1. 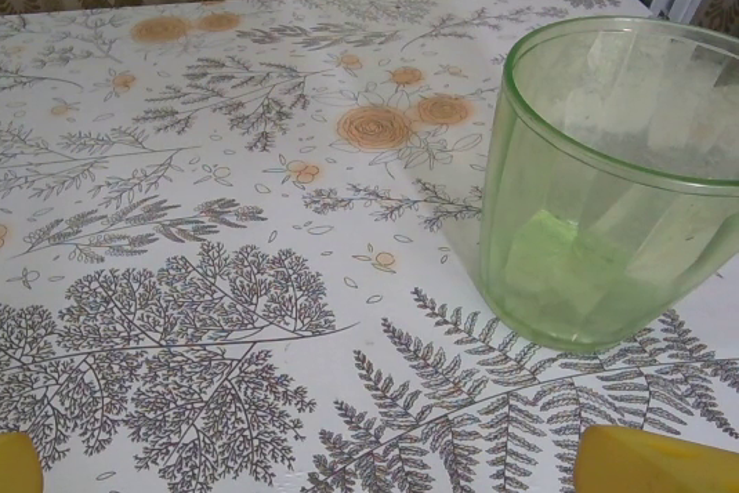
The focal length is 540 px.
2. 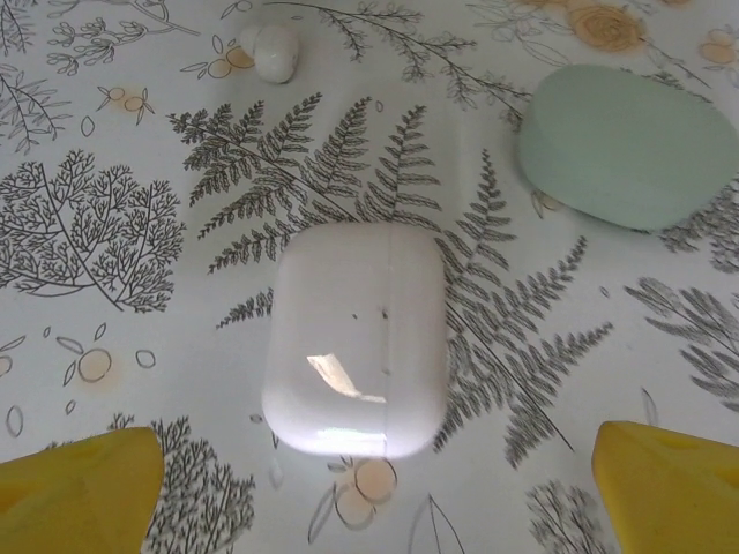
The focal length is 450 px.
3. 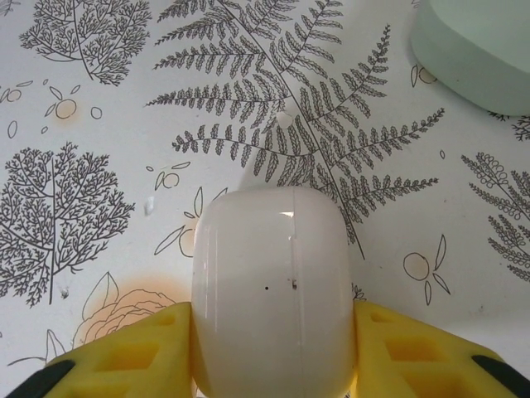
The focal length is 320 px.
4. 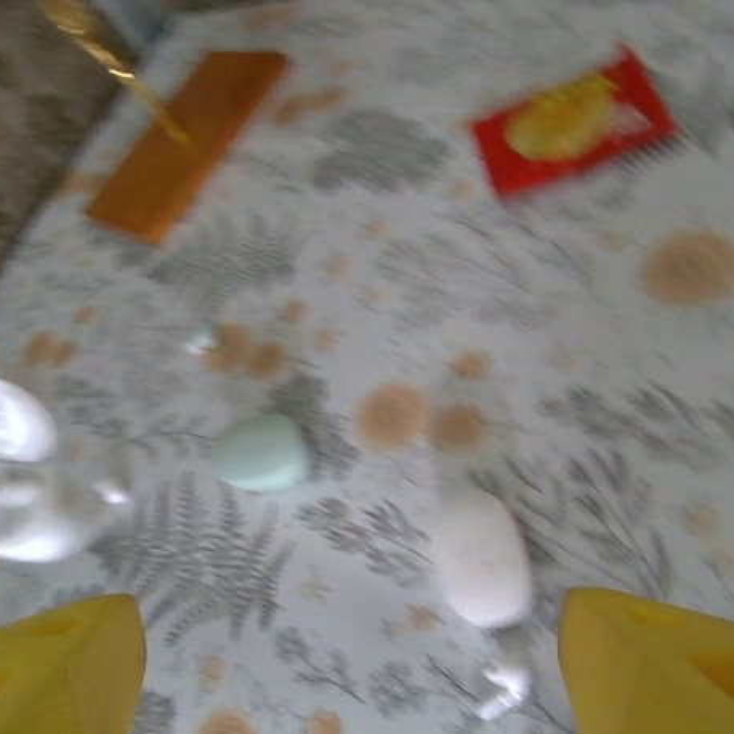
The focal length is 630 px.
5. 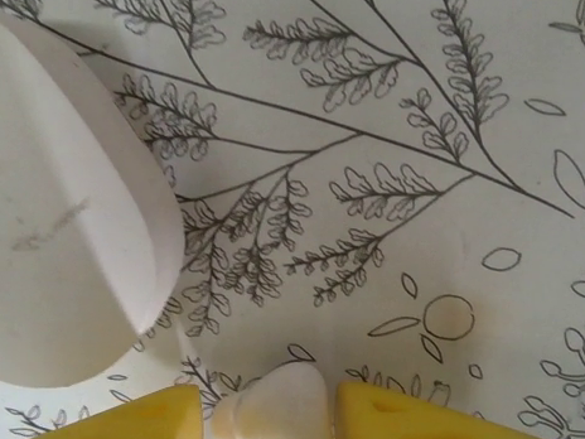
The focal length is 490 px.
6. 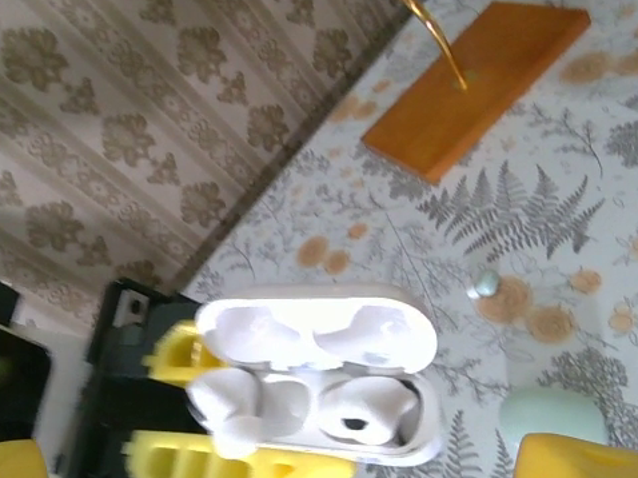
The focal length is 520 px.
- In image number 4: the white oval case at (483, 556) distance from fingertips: 191 mm
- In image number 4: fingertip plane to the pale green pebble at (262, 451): 236 mm
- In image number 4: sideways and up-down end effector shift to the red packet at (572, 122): Right: 137 mm; up: 56 mm
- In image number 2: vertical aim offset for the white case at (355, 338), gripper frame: Up: 10 mm
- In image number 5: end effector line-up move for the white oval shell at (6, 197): Left: 35 mm; up: 47 mm
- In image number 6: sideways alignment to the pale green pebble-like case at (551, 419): Right: 166 mm
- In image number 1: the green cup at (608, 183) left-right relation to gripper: Right
